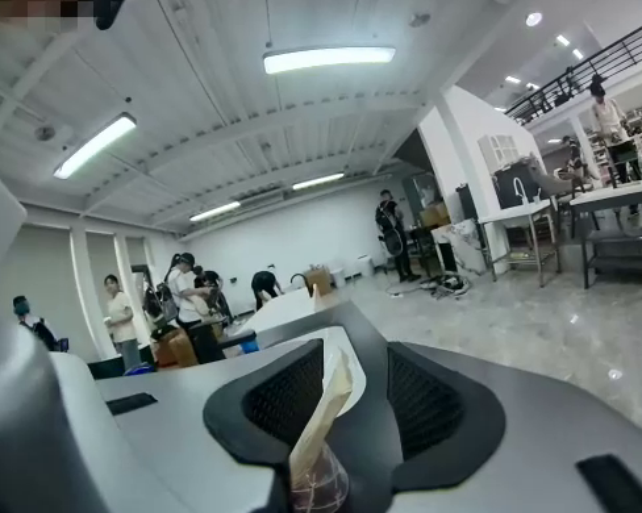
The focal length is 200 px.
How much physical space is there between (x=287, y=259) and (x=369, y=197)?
259.2 centimetres

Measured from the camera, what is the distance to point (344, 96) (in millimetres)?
2187

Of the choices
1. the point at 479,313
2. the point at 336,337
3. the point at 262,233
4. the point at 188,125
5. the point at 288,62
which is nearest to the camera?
the point at 336,337

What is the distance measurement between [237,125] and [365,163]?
3146 mm

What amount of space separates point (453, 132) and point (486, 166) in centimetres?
63.6

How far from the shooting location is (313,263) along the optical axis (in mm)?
4898

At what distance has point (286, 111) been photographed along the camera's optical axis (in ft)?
7.263

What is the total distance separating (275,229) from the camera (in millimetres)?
4825

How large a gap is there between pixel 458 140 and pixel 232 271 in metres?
5.267

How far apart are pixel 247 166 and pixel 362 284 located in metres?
3.313

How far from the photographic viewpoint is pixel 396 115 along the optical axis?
2798 mm

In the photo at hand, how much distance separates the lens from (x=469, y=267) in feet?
7.071

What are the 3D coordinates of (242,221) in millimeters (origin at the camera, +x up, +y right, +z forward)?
(835, -1941, 4805)

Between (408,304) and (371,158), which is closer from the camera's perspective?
(408,304)

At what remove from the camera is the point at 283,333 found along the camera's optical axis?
30.08 inches

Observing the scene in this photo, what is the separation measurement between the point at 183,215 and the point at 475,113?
653.9cm

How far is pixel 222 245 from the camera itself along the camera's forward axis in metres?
4.832

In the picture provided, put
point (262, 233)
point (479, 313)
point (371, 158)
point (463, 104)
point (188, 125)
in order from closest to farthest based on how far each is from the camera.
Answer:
point (479, 313) < point (188, 125) < point (463, 104) < point (371, 158) < point (262, 233)

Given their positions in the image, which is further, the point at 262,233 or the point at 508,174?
the point at 262,233

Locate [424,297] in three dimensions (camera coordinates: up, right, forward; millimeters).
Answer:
(-561, 1325, 2344)

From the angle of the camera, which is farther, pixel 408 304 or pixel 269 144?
pixel 269 144

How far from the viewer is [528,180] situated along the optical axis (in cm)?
138.4

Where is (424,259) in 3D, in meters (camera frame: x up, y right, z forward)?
(-0.073, 1.733, 3.064)
